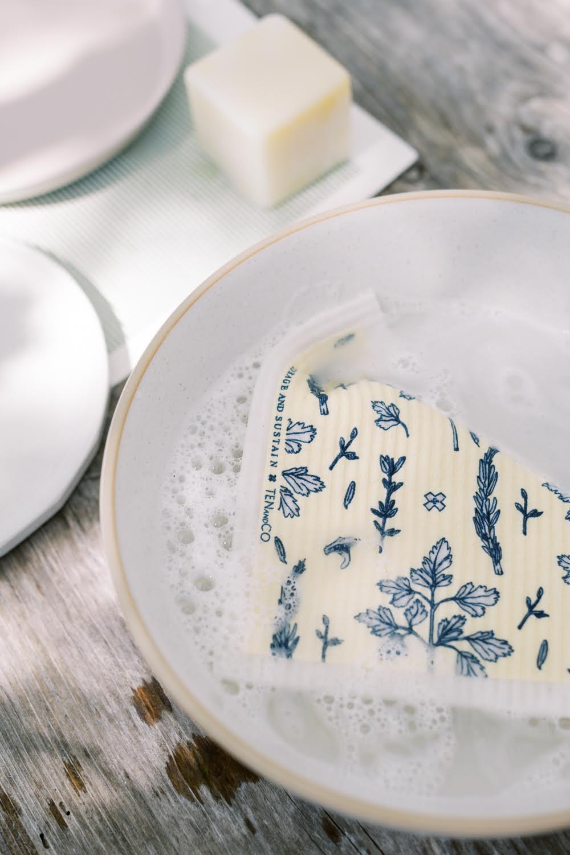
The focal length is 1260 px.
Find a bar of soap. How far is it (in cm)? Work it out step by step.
Location: (271, 110)
Edge pixels: (255, 27), (288, 194)
Size in the image = √((288 − 255)² + (194 − 27)²) = 170 px
Physical size ≈ 7.0 cm
Depth = focal length × physical size / size in the image = 1260 × 7.0 / 170 = 51.9 cm
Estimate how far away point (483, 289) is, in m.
0.459
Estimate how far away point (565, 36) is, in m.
0.560
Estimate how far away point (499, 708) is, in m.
0.394
